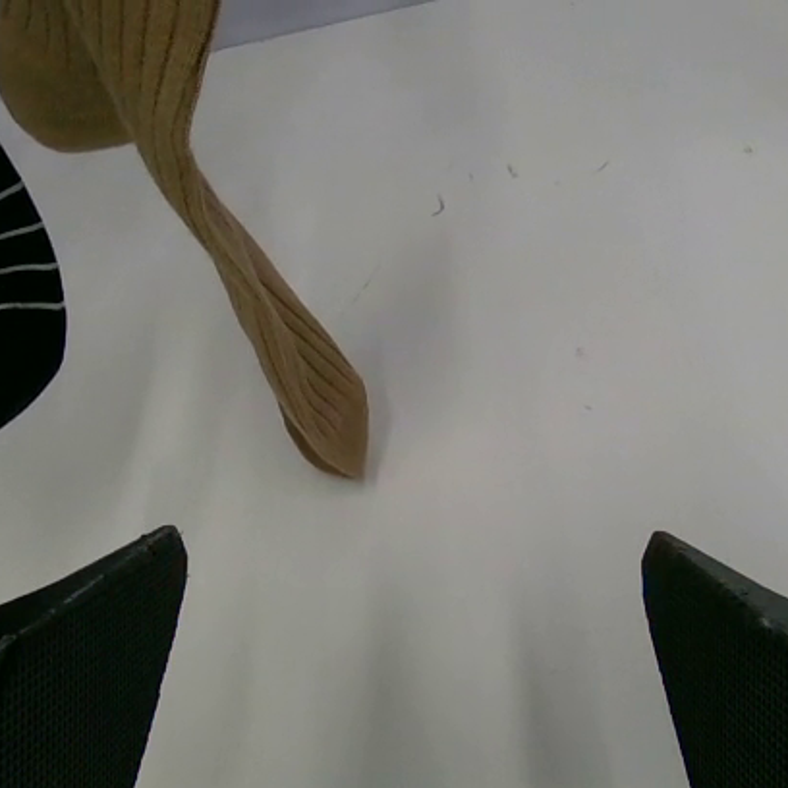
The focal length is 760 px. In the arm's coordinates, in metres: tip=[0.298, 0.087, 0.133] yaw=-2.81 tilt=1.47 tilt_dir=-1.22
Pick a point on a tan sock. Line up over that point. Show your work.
Tan sock: at (72, 105)
Going straight down, the gripper lands at: (496, 713)
Error right in the picture ≈ -0.076 m
Error up in the picture ≈ 0.108 m
Picture right, in the arm's axes = (cos(yaw), sin(yaw)) = (cos(-2.81), sin(-2.81)) = (-0.946, -0.326)
Picture up, in the arm's axes = (-sin(yaw), cos(yaw)) = (0.326, -0.946)
Move = error right × picture right + error up × picture up = -0.076 × (-0.946, -0.326) + 0.108 × (0.326, -0.946) = (0.107, -0.077) m
New position = tip + move = (0.298, 0.087) + (0.107, -0.077) = (0.405, 0.010) m
Length of the move = √(0.107² + (-0.077)²) = 0.132 m
Already lined up (within 0.02 m)? 0.132 ≥ 0.02, so no
